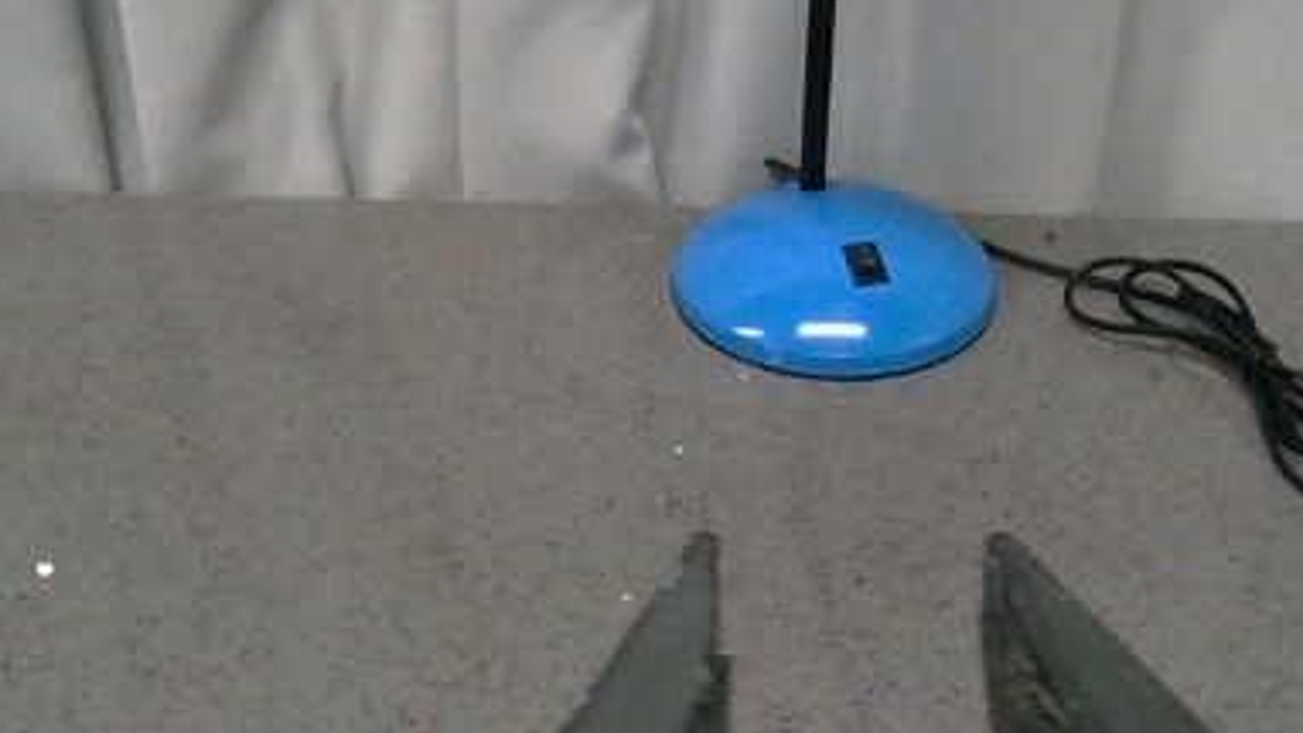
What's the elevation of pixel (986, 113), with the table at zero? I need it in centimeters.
5.3
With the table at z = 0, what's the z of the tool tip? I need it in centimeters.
24.7
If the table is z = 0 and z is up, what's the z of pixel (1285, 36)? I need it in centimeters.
9.2
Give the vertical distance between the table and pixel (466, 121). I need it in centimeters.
4.6
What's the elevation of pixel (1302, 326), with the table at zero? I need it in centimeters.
0.0
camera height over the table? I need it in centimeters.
31.8
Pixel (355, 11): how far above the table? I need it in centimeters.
9.1
